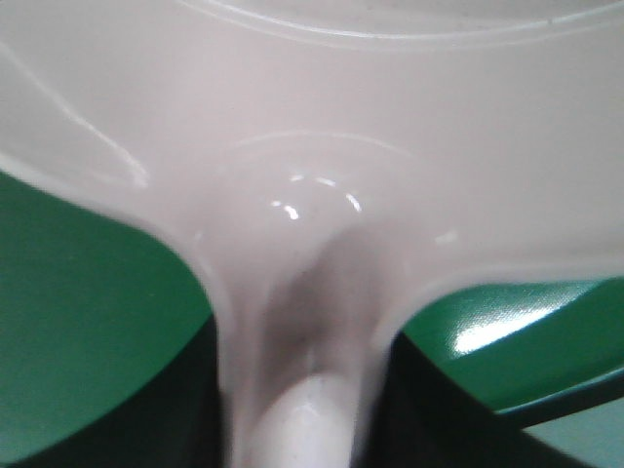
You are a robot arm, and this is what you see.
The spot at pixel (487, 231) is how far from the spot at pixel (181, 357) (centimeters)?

7 cm.

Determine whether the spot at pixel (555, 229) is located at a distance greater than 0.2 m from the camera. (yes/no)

No.

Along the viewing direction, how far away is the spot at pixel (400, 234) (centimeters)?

11 cm.

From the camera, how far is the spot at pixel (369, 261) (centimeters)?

11 cm.

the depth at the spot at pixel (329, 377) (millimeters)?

98 mm.

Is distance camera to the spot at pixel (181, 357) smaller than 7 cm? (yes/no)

No.

